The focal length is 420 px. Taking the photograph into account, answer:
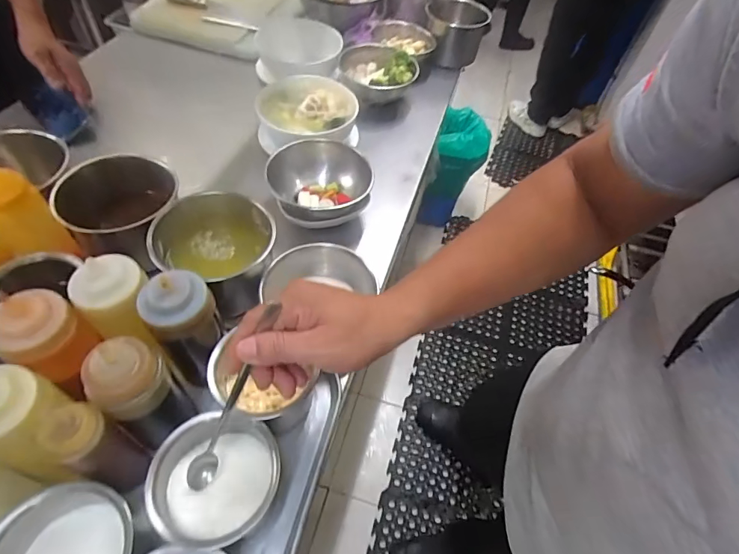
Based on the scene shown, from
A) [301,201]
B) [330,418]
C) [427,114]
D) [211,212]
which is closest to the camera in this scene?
[330,418]

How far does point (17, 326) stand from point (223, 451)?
0.720 feet

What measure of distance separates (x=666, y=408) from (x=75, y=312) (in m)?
0.498

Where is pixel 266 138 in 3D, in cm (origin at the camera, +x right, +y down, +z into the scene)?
(-18.7, -25.2, 76.3)

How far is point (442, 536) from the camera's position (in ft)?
3.731

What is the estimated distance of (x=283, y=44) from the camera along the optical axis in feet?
3.184

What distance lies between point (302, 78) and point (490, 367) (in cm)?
108.7

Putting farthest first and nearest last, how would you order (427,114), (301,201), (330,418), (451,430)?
1. (451,430)
2. (427,114)
3. (301,201)
4. (330,418)

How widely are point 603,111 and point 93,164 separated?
2467mm

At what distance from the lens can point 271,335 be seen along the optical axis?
346 mm

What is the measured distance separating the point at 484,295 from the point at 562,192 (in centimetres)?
11.6

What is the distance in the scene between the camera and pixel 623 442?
0.907 ft

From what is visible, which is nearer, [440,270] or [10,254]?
[440,270]

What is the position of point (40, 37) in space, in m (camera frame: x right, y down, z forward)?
(-0.616, -0.449, 0.787)

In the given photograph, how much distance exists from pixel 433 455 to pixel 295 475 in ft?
2.974

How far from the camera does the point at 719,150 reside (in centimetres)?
26.2

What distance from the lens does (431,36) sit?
3.172 feet

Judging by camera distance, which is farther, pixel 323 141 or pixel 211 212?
pixel 323 141

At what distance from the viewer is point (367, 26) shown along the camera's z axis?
1.046 metres

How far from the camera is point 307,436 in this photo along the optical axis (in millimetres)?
497

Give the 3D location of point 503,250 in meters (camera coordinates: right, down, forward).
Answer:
(0.122, -0.024, 0.381)

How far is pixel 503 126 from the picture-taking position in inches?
87.33
